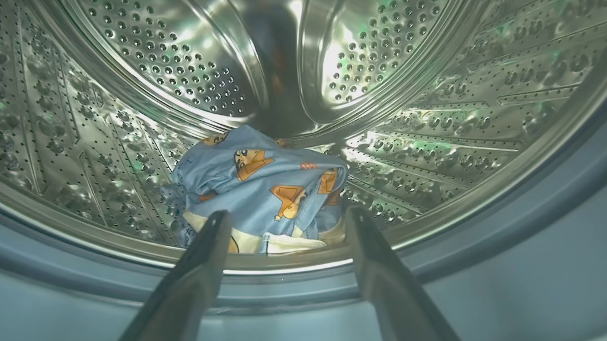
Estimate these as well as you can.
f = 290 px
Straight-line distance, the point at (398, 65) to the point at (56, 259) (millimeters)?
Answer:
Straight line: 381 mm.
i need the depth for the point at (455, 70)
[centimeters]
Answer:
The camera is 32.0 cm from the point at (455, 70).
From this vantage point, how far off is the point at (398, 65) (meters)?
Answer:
The depth is 0.363 m.
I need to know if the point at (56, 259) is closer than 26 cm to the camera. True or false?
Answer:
true
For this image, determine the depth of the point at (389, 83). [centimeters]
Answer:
The depth is 37.9 cm.
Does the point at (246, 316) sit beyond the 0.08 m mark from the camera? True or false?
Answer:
true
